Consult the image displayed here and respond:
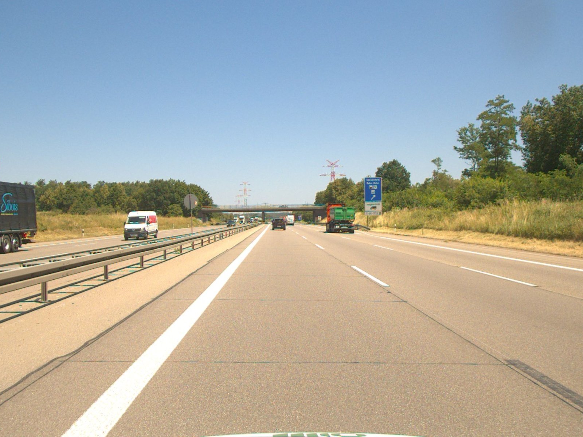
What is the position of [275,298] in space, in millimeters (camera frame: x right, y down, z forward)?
(-319, 1477, 11481)

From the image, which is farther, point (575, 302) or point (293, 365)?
point (575, 302)

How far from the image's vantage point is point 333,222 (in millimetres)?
76156

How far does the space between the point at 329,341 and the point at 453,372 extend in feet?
6.05

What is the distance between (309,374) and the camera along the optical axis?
5931 mm

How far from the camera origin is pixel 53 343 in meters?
7.12

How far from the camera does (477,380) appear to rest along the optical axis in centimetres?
571

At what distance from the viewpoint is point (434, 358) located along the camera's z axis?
21.4 feet

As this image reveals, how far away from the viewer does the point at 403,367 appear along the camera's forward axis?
6176 millimetres

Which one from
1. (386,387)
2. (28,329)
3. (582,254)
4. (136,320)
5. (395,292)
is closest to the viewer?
(386,387)

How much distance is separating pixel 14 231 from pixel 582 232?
1263 inches

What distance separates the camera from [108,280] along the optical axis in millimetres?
14705

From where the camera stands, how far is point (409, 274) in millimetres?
17076

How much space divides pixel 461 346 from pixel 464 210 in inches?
2068

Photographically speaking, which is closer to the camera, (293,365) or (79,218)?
(293,365)

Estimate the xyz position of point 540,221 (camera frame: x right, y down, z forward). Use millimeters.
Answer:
(15491, 198, 36710)

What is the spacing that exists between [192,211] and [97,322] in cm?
2218

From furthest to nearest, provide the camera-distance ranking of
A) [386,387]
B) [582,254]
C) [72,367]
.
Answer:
[582,254] > [72,367] > [386,387]

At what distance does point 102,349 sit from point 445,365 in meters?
3.89

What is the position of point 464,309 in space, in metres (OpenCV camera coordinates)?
(3.01, 1.52, 10.28)

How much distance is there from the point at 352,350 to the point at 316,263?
13.6 m

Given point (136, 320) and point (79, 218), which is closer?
point (136, 320)

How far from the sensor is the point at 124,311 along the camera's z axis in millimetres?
9642
